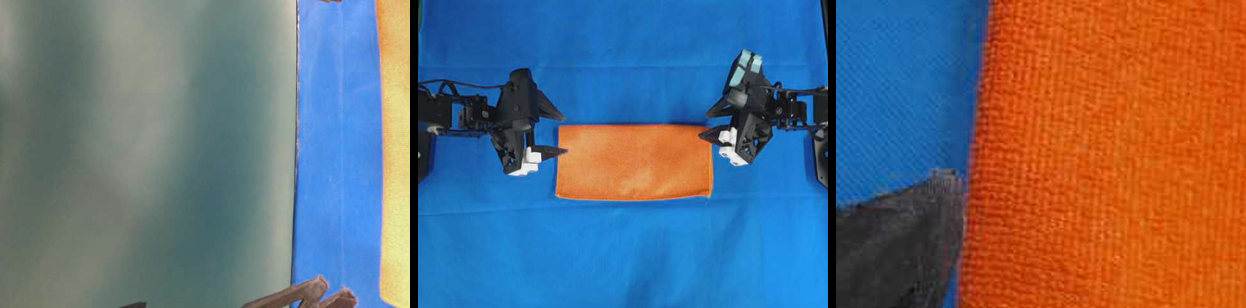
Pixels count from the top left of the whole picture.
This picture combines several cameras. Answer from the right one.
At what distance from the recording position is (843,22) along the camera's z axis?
0.801ft

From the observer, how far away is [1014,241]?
222 millimetres

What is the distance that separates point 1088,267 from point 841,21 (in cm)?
8.5

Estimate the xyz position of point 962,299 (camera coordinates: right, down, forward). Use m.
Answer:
(-0.017, 0.032, 0.219)

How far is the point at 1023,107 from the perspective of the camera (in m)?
0.229

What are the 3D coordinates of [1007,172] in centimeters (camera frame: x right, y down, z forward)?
(-0.7, 0.4, 22.6)

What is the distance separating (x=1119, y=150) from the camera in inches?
8.99

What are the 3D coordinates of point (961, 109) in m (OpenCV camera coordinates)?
(-0.019, -0.011, 0.240)

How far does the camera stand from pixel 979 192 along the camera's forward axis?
0.225 m

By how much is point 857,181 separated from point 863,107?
18 mm

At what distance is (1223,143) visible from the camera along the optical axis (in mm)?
231

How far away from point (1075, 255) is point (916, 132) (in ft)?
0.160

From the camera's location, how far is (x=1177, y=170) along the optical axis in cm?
22.9

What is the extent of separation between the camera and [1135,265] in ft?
0.728

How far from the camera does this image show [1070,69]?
0.762 feet
